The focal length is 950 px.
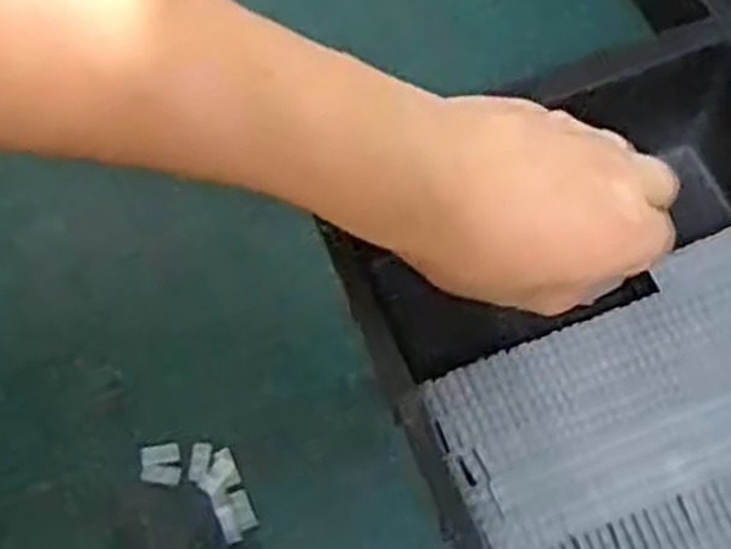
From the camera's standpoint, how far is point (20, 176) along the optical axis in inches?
19.25

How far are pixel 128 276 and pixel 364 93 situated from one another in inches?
7.46

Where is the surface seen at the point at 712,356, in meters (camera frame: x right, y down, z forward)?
(0.143, 0.034, 0.390)

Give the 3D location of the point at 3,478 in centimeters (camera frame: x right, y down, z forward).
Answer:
(-16.0, 9.0, 42.1)

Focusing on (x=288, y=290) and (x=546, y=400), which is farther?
(x=288, y=290)

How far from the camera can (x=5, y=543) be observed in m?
0.41

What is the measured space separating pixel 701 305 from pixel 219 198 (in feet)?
0.75

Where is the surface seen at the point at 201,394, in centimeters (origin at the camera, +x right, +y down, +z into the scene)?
(-7.4, 5.4, 42.8)

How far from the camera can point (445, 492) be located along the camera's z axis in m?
0.38

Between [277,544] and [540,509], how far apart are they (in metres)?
0.11

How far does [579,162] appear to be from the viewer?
0.34 metres

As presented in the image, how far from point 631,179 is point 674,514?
131 mm

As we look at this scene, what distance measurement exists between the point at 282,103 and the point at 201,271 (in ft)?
0.53

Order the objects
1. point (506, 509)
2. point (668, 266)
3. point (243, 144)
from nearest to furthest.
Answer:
point (243, 144) → point (506, 509) → point (668, 266)

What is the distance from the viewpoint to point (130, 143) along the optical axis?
307 millimetres

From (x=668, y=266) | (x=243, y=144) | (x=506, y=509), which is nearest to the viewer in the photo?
(x=243, y=144)

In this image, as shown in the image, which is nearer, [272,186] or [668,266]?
[272,186]

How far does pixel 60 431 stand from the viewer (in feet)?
1.41

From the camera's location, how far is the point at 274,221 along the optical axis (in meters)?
0.46

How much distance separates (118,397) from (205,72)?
192mm

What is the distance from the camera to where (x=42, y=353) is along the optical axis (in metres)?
0.45

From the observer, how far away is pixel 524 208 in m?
0.33

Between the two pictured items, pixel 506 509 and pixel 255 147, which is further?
pixel 506 509
